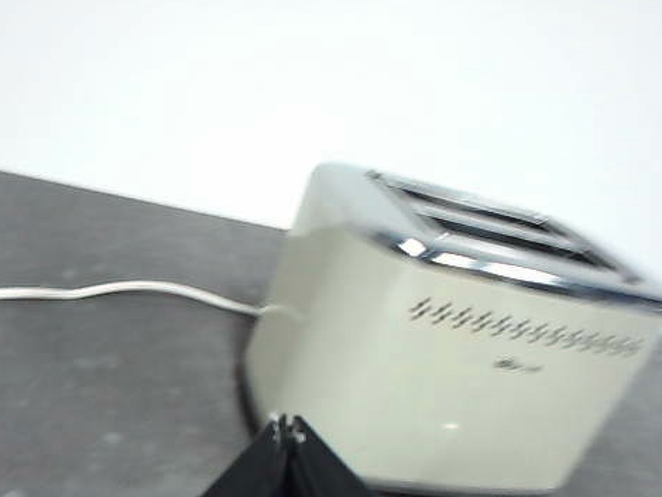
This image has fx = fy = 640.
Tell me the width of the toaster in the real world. ~0.245 meters
